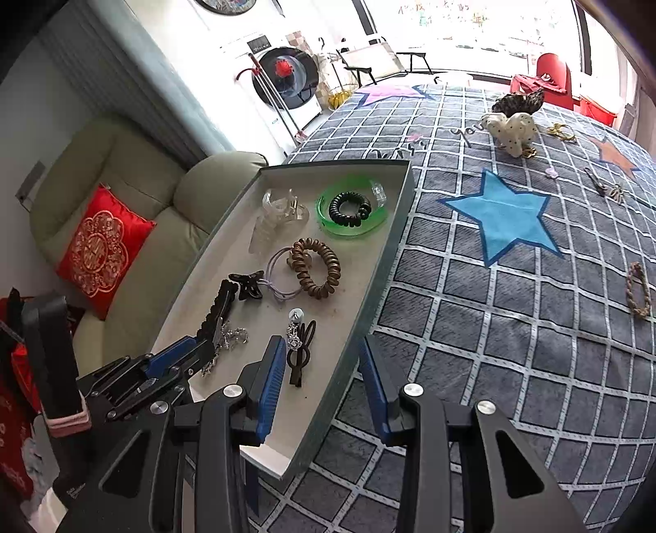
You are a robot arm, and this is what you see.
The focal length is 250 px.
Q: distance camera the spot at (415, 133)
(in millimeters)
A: 303 millimeters
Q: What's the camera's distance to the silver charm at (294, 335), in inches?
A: 7.7 inches
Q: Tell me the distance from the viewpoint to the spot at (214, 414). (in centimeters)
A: 6.5 centimeters
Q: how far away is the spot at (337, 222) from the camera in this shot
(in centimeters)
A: 22.9 centimeters
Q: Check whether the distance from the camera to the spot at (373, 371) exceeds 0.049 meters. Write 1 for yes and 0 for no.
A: 1
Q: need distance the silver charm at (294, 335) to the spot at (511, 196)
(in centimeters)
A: 25.5 centimeters
